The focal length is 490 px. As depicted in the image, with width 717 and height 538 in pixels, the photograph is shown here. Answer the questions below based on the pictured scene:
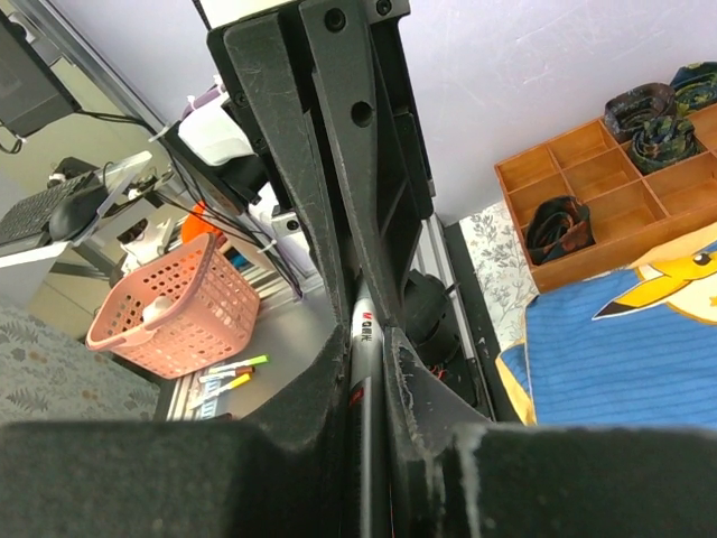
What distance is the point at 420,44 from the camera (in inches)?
27.17

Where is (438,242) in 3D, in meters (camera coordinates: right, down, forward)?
(0.137, -0.045, 0.820)

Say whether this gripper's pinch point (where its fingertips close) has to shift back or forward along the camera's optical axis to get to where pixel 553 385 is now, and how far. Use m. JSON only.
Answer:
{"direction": "forward", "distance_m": 0.378}

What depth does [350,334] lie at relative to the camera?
0.425ft

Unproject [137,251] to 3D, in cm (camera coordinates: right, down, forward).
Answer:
(-62.1, -4.9, 137.8)

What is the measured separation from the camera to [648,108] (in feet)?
2.225

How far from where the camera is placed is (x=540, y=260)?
2.038 ft

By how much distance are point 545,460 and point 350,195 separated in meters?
0.141

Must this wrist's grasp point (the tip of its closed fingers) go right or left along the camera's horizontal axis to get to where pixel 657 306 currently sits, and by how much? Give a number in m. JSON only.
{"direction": "right", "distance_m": 0.330}

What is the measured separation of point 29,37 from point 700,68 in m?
0.915

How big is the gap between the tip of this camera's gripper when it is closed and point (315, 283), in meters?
0.793

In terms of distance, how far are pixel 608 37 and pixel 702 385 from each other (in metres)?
0.506

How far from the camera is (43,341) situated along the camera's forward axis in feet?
6.941

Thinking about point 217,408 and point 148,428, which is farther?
point 217,408

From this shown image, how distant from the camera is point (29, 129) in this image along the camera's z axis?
28.34 inches

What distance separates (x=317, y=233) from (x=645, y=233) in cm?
53.3

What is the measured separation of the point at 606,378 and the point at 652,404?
50mm

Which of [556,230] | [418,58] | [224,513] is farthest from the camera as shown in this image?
[418,58]

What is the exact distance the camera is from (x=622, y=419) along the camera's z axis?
0.475 meters

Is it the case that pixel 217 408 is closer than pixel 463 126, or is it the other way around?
pixel 463 126

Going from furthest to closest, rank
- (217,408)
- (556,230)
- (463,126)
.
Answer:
(217,408) → (463,126) → (556,230)

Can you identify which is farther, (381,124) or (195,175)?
(195,175)

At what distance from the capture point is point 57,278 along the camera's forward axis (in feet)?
8.575

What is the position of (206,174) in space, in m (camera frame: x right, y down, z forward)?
(-0.168, -0.105, 0.543)

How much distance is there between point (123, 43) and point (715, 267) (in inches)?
31.29

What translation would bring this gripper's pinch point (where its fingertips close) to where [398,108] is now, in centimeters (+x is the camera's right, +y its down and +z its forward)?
(1.2, -8.5, 4.8)

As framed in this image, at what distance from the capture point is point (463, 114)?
29.99 inches
